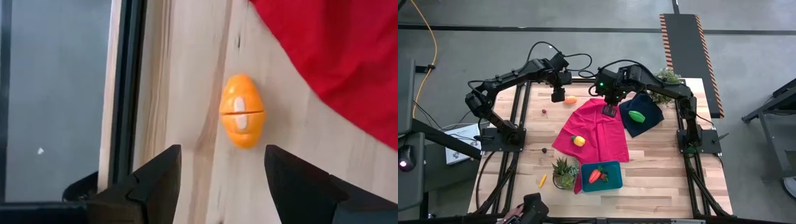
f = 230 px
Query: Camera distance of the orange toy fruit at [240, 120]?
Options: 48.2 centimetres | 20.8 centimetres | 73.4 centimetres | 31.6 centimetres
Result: 20.8 centimetres
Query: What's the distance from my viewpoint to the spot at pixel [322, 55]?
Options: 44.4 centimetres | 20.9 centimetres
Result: 20.9 centimetres
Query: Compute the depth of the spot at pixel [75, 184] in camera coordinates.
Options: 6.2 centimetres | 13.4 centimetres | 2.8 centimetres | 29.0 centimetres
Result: 29.0 centimetres
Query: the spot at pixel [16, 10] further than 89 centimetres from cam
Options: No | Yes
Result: Yes
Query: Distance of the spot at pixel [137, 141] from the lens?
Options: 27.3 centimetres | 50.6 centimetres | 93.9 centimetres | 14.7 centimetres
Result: 27.3 centimetres
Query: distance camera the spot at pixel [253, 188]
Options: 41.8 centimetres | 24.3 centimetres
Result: 24.3 centimetres
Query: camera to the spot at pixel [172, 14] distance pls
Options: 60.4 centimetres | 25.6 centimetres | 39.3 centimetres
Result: 25.6 centimetres
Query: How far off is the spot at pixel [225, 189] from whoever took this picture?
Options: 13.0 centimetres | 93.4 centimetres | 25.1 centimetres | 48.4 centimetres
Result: 25.1 centimetres
